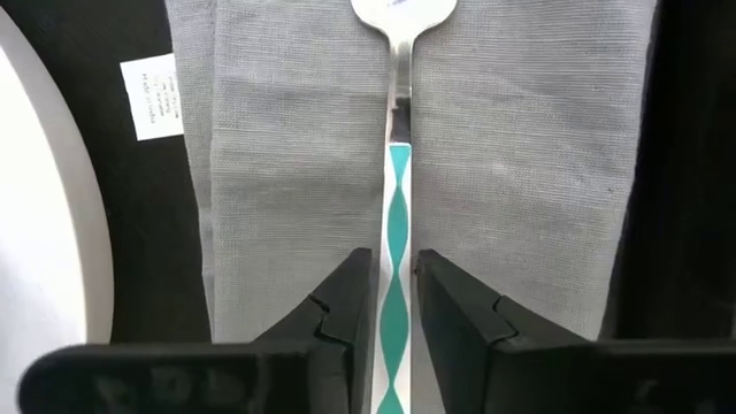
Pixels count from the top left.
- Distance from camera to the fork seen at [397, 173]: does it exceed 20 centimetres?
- no
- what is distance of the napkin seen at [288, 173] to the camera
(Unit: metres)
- 0.109 metres
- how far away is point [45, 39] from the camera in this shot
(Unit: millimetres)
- 121 millimetres
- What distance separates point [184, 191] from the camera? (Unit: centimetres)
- 12.4 centimetres
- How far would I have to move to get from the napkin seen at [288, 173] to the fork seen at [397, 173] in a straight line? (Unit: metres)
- 0.032 metres
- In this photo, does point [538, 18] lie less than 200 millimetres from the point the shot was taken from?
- yes
